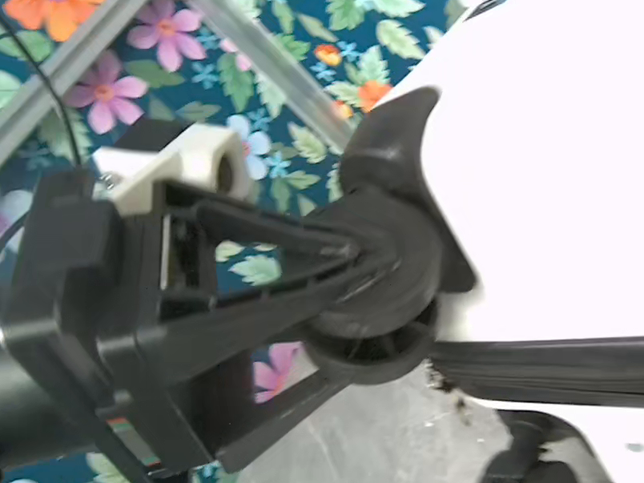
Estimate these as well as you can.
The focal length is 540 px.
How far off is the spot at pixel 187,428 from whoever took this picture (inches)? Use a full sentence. The distance from the camera to the spot at pixel 187,428 is 7 in.
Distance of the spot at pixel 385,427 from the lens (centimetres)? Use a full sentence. The z-distance from the camera to the spot at pixel 385,427 is 55 cm.
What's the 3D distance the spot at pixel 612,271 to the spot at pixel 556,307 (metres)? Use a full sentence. The spot at pixel 556,307 lies at a distance from the spot at pixel 612,271 of about 0.03 m.
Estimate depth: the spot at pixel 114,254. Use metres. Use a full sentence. The spot at pixel 114,254 appears at a camera distance of 0.17 m.
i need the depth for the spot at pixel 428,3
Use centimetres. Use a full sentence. From the viewpoint of this photo, the spot at pixel 428,3 is 68 cm away.
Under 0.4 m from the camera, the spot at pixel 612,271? yes
